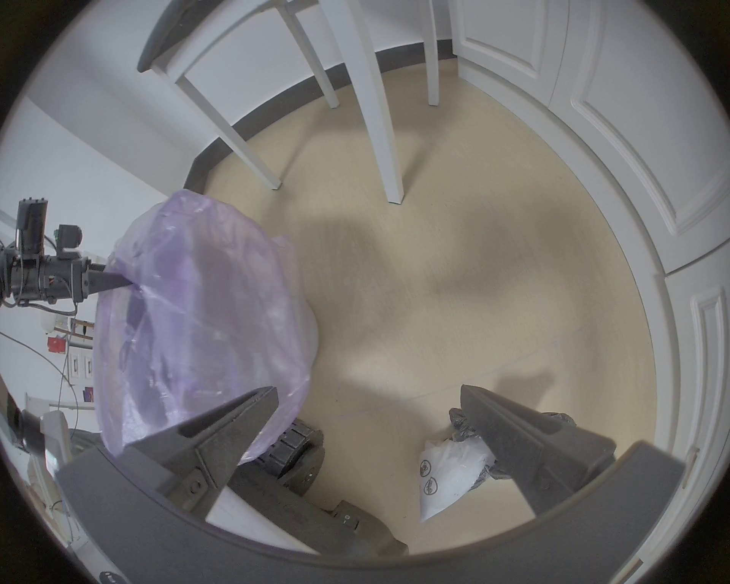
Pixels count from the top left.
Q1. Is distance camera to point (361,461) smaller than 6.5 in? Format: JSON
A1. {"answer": false}

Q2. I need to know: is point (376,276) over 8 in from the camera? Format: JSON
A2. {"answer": true}

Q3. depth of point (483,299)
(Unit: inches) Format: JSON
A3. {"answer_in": 11}

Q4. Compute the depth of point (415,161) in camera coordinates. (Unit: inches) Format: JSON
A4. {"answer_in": 14}

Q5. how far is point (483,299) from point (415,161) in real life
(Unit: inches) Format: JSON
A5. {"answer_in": 12}

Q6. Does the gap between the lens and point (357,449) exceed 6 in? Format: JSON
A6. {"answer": true}

